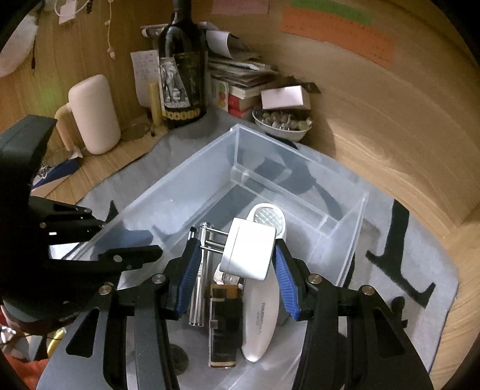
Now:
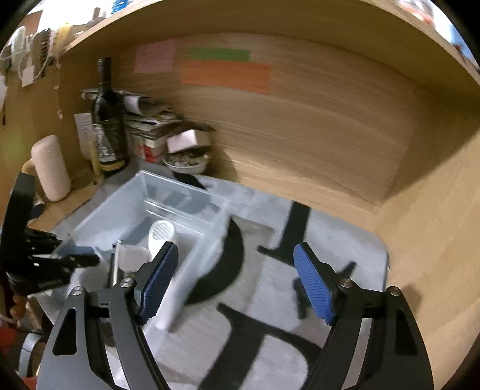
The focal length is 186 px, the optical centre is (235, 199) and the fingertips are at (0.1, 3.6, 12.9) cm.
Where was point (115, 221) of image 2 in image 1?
[189, 192]
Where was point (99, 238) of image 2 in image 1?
[161, 214]
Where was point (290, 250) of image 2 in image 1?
[394, 262]
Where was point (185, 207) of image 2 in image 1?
[286, 183]
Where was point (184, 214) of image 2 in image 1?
[288, 193]
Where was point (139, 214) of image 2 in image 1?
[221, 185]
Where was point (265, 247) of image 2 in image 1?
[372, 253]
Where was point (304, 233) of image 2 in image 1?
[404, 242]
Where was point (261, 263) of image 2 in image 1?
[369, 273]
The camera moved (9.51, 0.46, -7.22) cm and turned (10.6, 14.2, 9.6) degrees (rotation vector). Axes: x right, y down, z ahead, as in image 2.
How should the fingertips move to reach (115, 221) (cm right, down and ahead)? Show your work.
Match in image 1: (189, 192)
Lens distortion: too large to triangulate
Depth by eye ≈ 24.0 cm
Right of the camera ≈ -18.4 cm
Down from the camera ≈ 3.4 cm
Offset = (right, down, depth) - fingertips = (-18.4, 3.4, 24.0) - (0.1, 3.6, 12.9) = (-18.5, -0.2, 11.1) cm
Between the fingers? no
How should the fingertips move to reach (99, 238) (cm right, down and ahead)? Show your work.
Match in image 1: (161, 214)
Lens distortion: too large to triangulate
Depth by eye ≈ 21.3 cm
Right of the camera ≈ -19.8 cm
Down from the camera ≈ 5.7 cm
Offset = (right, down, depth) - fingertips = (-19.8, 5.7, 21.3) - (0.1, 3.6, 12.9) = (-19.9, 2.1, 8.4) cm
Between the fingers? no
